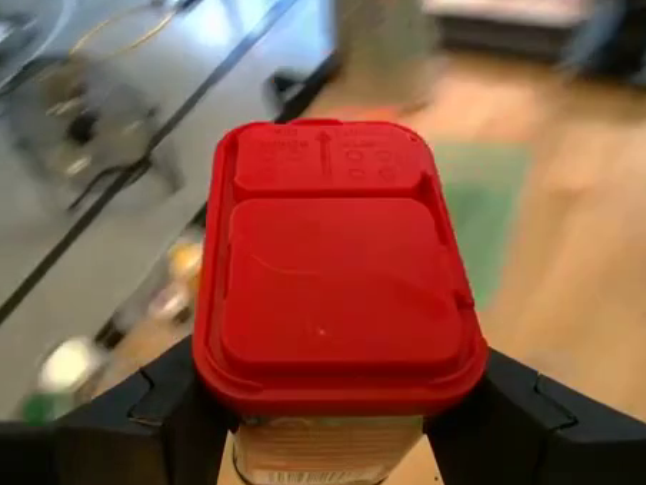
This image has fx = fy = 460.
1. Depth to the lid at column 332, row 263, please.
~7.9 centimeters
2. what's the real distance point column 112, row 355 to the lid at column 332, row 263
~46.6 centimeters
3. Compute the norm of the vector from point column 20, row 168 to point column 330, row 484.
~256.3 centimeters
4. Depth-wise, which is further back, point column 382, row 193 or point column 330, row 484?
point column 330, row 484
5. Please tell me the depth of point column 20, row 168 as seen from the camera.
~215.1 centimeters
6. Estimate the distance that separates point column 382, row 193 and point column 202, row 203.
~177.4 centimeters
7. Identify the one closer to the camera: point column 202, row 203 or point column 610, row 16.
point column 610, row 16
